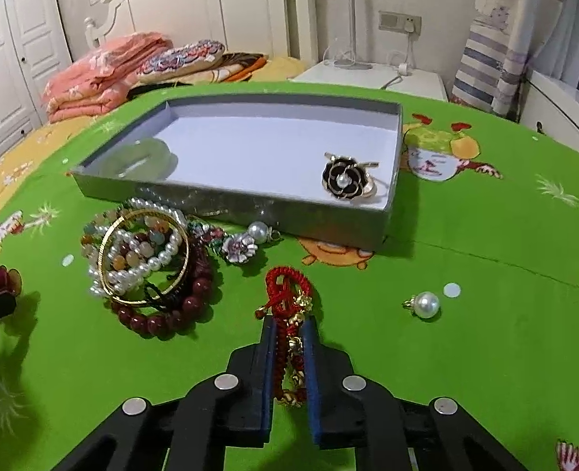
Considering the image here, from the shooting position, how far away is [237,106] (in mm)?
318

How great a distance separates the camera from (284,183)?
223 mm

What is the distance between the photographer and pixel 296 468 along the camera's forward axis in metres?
0.094

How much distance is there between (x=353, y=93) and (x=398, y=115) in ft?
0.426

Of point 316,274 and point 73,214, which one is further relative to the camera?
point 73,214

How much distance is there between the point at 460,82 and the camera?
29.47 inches

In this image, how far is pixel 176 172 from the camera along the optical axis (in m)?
0.254

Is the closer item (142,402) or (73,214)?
(142,402)

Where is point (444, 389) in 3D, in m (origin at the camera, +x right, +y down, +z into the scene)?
(0.073, 0.071, 0.110)

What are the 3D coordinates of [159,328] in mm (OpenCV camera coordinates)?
(-69, 49, 141)

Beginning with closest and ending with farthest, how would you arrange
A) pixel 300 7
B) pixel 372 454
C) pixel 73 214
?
pixel 372 454
pixel 73 214
pixel 300 7

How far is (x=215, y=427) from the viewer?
0.058m

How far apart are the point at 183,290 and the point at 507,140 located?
1.222ft

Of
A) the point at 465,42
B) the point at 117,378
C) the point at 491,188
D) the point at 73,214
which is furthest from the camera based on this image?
the point at 465,42

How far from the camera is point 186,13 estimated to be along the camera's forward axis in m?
1.123

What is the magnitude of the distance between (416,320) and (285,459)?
0.307ft

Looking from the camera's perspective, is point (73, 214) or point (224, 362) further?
point (73, 214)

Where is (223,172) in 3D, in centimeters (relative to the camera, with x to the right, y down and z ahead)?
(-5.5, -5.4, 24.3)

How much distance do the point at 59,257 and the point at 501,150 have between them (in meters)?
0.448

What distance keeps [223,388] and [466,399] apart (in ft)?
0.369

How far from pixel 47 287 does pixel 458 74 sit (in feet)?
3.640

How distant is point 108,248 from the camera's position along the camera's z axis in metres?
0.170

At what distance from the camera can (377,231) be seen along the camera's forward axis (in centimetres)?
15.9
